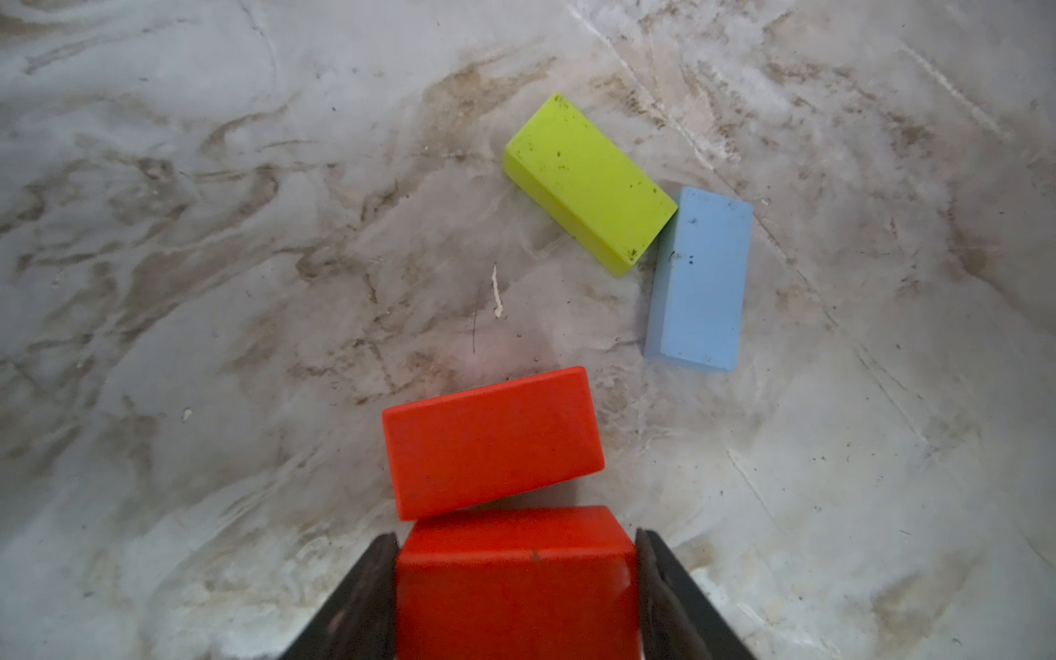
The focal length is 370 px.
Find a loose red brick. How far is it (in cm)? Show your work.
Location: (491, 443)
Edges: (389, 467), (596, 420)
Size in pixels = √((596 − 389)² + (467 − 420)²) = 212 px
Real size ≈ 5.9 cm
Depth = focal length × real size ÷ size in pixels = 370 × 5.9 ÷ 212 = 10.3 cm
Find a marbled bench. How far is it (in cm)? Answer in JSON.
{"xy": [229, 286], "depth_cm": 12.9}
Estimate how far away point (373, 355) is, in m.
0.13
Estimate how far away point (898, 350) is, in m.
0.16
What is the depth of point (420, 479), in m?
0.10
